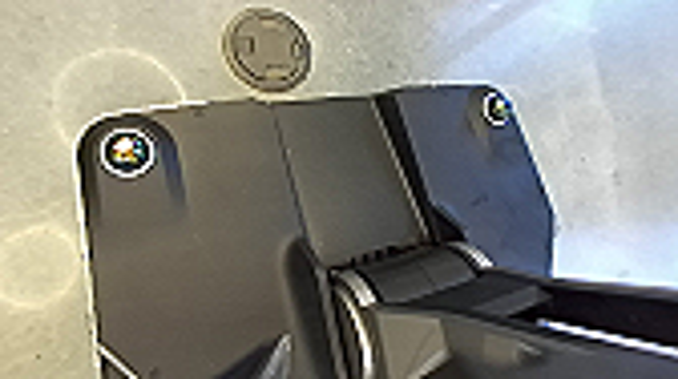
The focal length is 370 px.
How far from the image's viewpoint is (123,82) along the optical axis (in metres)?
0.696

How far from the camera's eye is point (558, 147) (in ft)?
3.659

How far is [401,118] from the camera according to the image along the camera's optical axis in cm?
55.3

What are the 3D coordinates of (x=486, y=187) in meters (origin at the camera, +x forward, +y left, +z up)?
(0.569, -0.229, 0.003)

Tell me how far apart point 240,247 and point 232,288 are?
0.148ft

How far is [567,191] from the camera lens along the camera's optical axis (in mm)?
1107

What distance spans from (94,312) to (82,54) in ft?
1.780

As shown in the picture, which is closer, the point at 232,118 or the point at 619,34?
the point at 232,118

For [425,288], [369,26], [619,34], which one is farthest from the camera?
[619,34]

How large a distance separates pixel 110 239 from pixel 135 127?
12.7cm

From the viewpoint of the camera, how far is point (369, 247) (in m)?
0.495

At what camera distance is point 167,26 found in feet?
2.432

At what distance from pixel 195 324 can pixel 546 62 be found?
1.209m

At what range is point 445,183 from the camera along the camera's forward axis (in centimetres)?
54.4

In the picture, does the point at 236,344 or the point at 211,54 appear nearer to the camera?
the point at 236,344

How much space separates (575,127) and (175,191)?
3.885ft

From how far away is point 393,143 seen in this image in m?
0.566

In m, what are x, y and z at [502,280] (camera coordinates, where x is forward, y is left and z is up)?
(0.368, -0.164, -0.092)

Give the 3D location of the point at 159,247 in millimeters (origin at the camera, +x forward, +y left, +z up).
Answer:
(399, 196, -64)

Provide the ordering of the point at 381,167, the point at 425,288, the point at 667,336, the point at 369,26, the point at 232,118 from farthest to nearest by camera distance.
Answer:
the point at 369,26 → the point at 381,167 → the point at 232,118 → the point at 425,288 → the point at 667,336

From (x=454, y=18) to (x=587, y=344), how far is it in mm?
1001

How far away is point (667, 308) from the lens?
0.243 m
